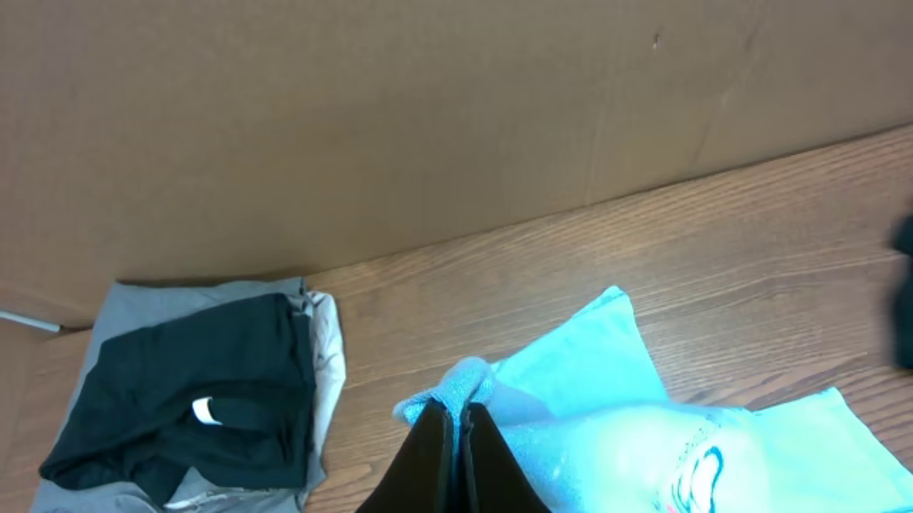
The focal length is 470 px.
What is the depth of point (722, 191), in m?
0.590
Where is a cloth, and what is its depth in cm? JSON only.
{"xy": [137, 307], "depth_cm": 51.7}
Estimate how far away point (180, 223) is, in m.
0.467
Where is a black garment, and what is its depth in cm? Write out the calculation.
Pixel: (226, 355)
Opposite edges: (71, 417), (314, 387)
Apparent span = √((314 − 71)² + (417 − 387)²) = 245 px
True span ≈ 23.2 cm
Distance from the camera = focal length × true span / apparent span = 470 × 23.2 / 245 = 44.5 cm
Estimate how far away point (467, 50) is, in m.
0.354
